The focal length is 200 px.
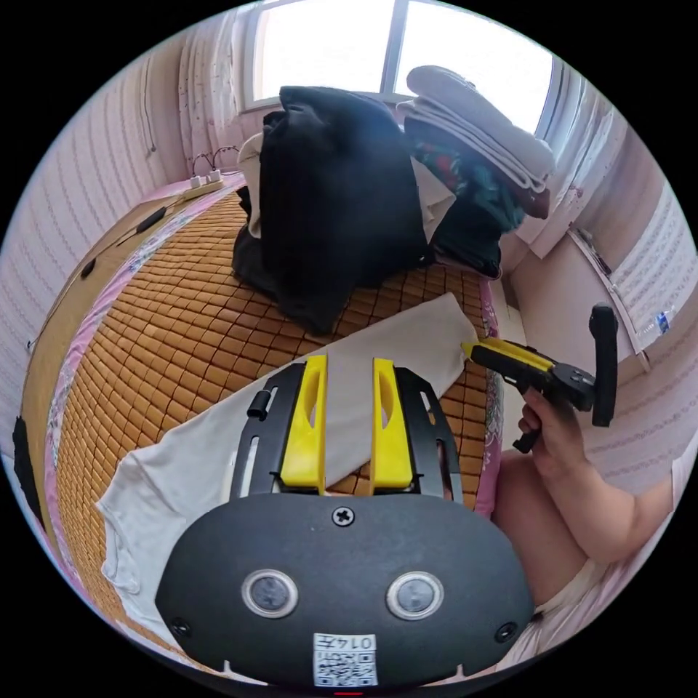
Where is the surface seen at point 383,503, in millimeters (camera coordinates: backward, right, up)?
(-48, 8, -42)

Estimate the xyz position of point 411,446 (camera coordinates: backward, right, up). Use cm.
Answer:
(-7.1, 2.2, -3.5)

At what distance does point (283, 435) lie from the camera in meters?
0.072

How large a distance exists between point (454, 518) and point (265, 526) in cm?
5.2

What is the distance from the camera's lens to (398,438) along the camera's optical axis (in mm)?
73

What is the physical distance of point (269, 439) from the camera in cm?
7.0

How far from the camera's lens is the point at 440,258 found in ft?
1.268

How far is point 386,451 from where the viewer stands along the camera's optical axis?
0.068 meters

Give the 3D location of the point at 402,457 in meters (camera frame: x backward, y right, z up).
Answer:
(-0.066, 0.017, -0.037)

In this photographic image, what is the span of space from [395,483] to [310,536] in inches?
1.25

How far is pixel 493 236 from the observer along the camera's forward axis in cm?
33.4

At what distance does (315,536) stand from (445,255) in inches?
18.91

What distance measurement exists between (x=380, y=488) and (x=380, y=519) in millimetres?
16

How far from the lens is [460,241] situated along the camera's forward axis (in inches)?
14.28

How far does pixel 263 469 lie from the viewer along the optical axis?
60 mm

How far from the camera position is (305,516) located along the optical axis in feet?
0.144
